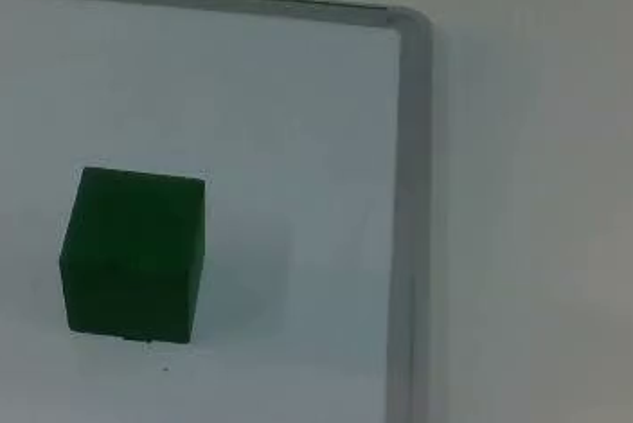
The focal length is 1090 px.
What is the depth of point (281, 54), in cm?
56.1
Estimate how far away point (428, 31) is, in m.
0.572
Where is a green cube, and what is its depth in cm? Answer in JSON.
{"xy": [132, 245], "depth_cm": 41.5}
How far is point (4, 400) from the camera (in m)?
0.426
